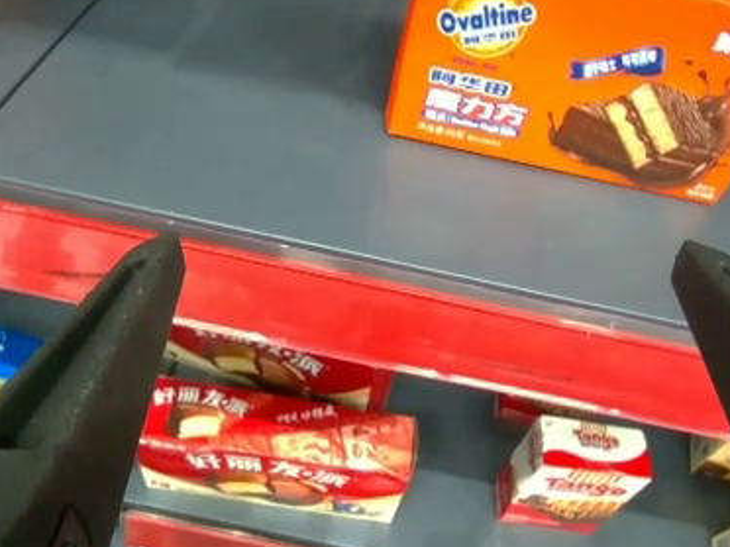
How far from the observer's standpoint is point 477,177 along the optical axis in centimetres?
31.2

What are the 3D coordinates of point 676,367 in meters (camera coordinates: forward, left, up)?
(0.269, -0.133, -0.040)

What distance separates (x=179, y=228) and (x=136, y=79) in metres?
0.103

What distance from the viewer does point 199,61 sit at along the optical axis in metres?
0.341

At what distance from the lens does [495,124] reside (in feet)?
1.005

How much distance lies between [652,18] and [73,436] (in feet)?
0.867

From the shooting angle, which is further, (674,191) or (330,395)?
(330,395)

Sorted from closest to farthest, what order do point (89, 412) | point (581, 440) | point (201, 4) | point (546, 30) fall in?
point (89, 412) → point (546, 30) → point (201, 4) → point (581, 440)

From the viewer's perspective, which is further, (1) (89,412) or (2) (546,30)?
(2) (546,30)

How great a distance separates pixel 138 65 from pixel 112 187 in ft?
0.296

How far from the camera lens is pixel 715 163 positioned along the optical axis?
0.307 metres

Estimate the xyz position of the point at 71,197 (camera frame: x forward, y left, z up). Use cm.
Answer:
(27.2, 12.1, 3.2)

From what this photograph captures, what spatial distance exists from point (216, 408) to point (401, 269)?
1.070ft

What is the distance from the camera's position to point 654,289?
0.281 metres

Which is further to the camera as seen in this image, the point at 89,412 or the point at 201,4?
the point at 201,4

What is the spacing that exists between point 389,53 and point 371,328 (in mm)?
175

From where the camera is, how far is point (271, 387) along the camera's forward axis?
2.123 feet

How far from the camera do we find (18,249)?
0.278 m

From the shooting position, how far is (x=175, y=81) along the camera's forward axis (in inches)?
12.95

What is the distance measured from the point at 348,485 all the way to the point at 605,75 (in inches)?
15.84

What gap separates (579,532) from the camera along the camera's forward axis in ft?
2.054

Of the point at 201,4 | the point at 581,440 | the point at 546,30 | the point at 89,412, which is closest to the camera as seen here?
the point at 89,412

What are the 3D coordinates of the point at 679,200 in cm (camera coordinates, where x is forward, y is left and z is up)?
(32.4, -16.2, 3.7)
